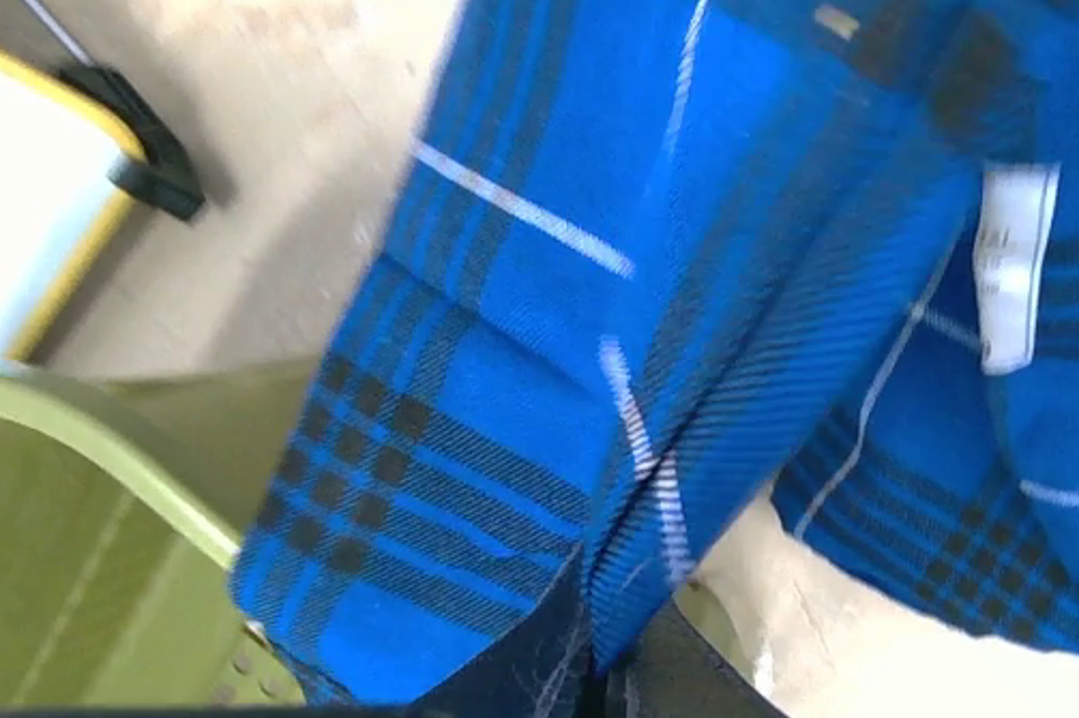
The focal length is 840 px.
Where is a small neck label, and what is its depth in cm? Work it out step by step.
Location: (1017, 191)
Edges: (973, 263), (1039, 272)
Size in pixels = √((1039 − 973)² + (272 − 263)²) = 67 px
Actual size ≈ 1.3 cm
Distance from the camera = focal length × actual size / size in pixels = 840 × 1.3 / 67 = 16.3 cm
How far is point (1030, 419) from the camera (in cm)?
20.8
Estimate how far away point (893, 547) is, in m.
0.271
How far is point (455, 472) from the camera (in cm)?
16.9
